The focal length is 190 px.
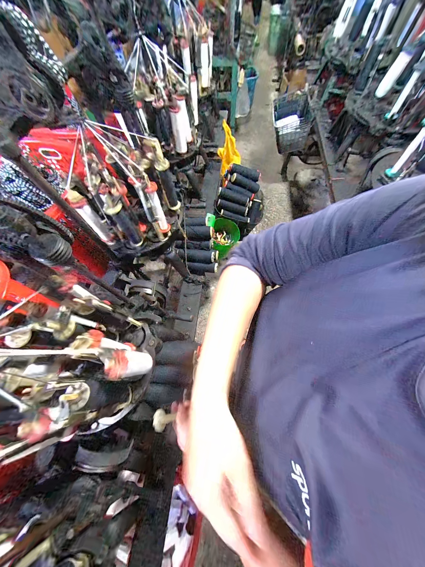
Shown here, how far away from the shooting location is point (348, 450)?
6.26 inches

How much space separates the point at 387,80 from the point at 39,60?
112.4cm

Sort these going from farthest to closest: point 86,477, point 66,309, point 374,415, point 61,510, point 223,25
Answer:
point 223,25 > point 86,477 > point 61,510 > point 66,309 > point 374,415

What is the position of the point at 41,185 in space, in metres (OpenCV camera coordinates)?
(-0.356, -0.203, 0.400)

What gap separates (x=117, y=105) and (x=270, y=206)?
1.41m

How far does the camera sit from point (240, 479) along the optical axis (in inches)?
7.62

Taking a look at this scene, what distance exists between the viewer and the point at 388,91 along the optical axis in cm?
78.1

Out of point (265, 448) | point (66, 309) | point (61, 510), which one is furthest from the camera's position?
point (61, 510)

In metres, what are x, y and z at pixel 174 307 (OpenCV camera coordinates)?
(-0.152, 0.095, 0.763)

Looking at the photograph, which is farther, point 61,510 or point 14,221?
point 61,510

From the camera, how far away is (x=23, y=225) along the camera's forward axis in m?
0.26

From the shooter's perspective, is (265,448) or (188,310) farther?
(188,310)

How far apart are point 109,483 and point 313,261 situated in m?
0.68

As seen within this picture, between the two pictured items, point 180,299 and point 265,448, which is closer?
point 265,448

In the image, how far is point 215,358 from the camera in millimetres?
290

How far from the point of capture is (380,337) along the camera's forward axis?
0.17 m

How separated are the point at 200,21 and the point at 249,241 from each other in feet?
3.34

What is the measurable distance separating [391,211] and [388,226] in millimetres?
14

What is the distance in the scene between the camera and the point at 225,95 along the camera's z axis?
1.48m

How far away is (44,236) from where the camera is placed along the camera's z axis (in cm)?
30.7

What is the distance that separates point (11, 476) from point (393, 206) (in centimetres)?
86.0

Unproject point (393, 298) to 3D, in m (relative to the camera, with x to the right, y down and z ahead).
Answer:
(0.160, 0.013, 0.169)

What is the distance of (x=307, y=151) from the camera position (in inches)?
65.17
